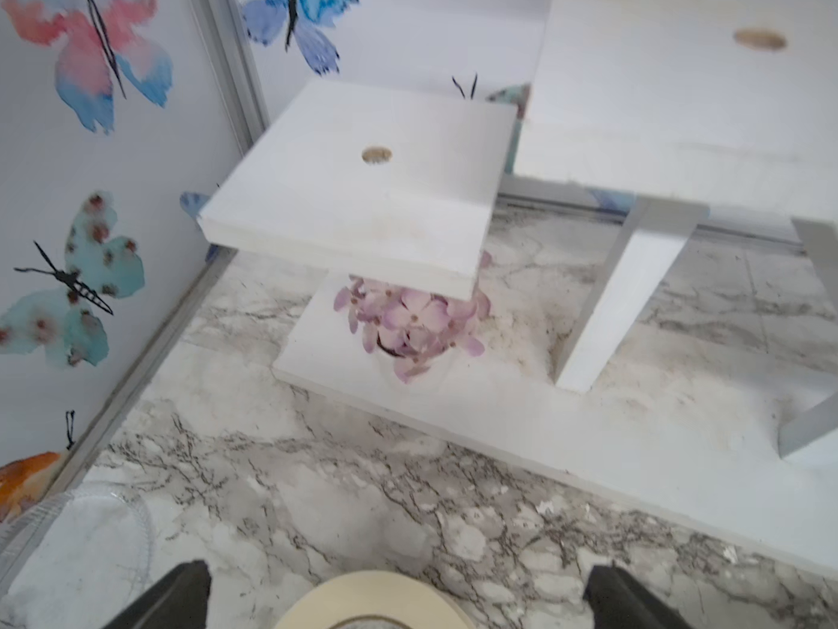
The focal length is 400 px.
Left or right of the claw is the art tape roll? Looks like left.
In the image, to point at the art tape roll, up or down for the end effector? Go down.
